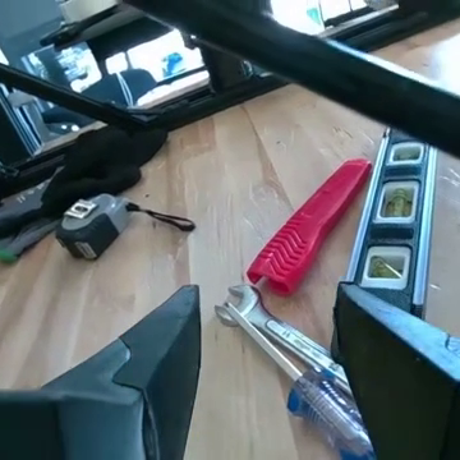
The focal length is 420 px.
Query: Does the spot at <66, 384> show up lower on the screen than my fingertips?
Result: Yep
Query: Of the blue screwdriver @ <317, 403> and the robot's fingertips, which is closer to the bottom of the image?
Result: The blue screwdriver @ <317, 403>
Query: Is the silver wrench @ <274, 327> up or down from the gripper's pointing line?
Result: Down
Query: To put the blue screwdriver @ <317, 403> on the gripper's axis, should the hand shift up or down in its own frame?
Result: Down
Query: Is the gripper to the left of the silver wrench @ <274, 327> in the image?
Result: Yep
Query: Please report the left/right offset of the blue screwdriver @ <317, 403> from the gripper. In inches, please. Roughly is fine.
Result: Right 1 inch
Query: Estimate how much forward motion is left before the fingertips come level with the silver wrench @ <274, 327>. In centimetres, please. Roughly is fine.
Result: 10 centimetres
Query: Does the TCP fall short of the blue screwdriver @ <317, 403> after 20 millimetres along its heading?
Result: Yep
